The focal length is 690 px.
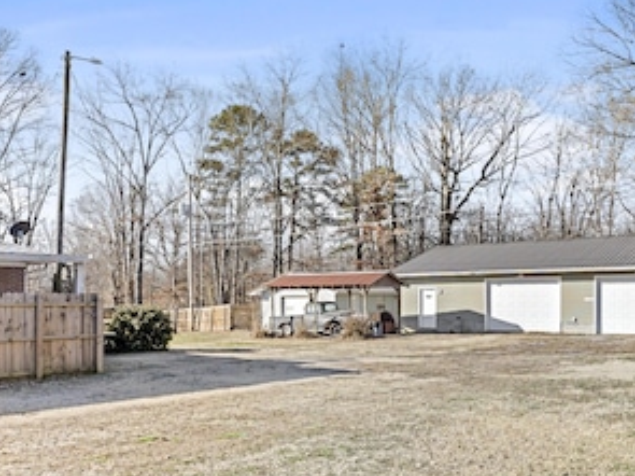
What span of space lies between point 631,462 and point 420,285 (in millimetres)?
22563

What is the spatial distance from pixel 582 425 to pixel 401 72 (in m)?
30.9

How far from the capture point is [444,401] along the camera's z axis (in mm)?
8750

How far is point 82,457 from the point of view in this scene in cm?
594

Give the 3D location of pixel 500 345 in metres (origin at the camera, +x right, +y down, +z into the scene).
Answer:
(5.24, 3.08, 19.21)

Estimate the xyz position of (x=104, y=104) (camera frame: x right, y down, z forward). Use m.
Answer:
(-11.18, -6.92, 37.45)

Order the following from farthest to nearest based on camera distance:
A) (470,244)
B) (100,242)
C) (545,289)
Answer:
(100,242)
(470,244)
(545,289)

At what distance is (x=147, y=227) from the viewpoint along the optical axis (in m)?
38.9

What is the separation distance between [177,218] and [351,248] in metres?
9.95

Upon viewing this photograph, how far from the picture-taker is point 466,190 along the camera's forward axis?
3493 cm

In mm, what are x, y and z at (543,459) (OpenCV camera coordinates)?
(1875, 1832, 5455)

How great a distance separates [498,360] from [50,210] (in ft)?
98.3

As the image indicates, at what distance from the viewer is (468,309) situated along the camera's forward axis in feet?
86.5

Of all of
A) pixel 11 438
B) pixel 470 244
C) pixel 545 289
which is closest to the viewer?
pixel 11 438

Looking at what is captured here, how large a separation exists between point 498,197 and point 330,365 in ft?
75.5

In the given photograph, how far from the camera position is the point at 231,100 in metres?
36.9

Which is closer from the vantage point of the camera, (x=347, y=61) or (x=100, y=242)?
(x=347, y=61)

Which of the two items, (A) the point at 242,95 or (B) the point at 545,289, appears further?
(A) the point at 242,95

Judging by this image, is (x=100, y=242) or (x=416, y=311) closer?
(x=416, y=311)

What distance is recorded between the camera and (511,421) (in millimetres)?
7231

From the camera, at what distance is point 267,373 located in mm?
12731

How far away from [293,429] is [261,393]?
3.05m

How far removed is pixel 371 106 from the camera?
3601 centimetres
